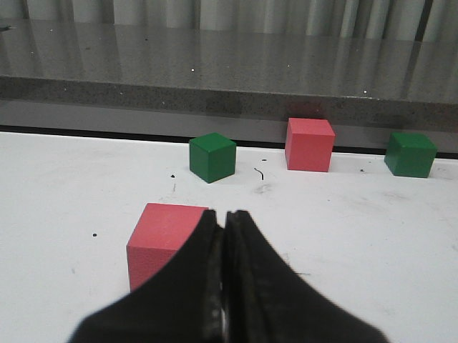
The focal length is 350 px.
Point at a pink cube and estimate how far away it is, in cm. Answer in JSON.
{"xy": [160, 236], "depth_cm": 28.8}
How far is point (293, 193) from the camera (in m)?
0.462
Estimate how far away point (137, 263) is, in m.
0.283
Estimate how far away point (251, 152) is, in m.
0.562
